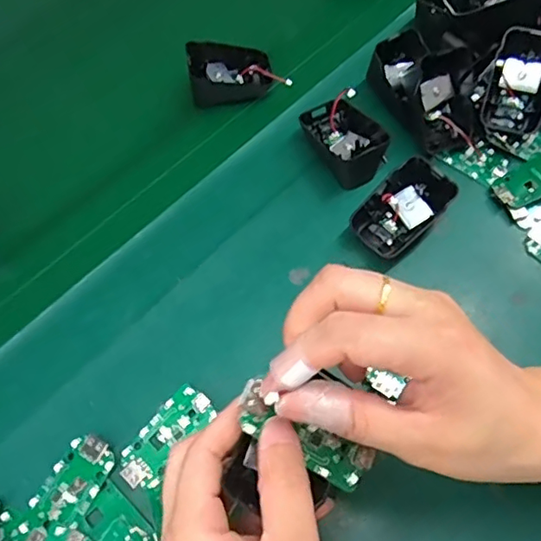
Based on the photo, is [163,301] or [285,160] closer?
[163,301]

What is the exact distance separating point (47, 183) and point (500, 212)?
5.145ft

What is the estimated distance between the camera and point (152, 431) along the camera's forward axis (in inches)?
12.96

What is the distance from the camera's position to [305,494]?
214mm

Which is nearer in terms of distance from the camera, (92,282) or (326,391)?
(326,391)

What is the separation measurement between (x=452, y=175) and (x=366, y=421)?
264mm

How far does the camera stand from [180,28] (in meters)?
2.001

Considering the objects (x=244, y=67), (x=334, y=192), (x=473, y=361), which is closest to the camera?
(x=473, y=361)

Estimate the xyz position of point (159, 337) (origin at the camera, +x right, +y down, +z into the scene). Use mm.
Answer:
(-74, 44, 362)

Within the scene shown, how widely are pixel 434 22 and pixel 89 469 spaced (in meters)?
0.425

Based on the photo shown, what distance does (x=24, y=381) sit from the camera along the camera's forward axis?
35.3 centimetres

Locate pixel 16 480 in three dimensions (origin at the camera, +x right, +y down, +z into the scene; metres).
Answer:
(-0.149, 0.123, 0.321)

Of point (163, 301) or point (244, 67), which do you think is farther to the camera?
point (244, 67)

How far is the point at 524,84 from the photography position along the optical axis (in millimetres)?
404

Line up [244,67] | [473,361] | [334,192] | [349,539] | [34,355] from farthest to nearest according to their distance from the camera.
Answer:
[244,67] → [334,192] → [34,355] → [349,539] → [473,361]

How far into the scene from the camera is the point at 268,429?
230mm

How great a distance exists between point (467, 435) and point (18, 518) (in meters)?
0.253

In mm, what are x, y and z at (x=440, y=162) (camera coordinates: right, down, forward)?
(131, -84, 424)

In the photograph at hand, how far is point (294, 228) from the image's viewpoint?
40.0 cm

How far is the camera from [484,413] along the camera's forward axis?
0.205 m

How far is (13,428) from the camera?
33.9cm

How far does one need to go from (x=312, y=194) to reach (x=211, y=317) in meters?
0.123

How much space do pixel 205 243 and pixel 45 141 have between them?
154.4cm
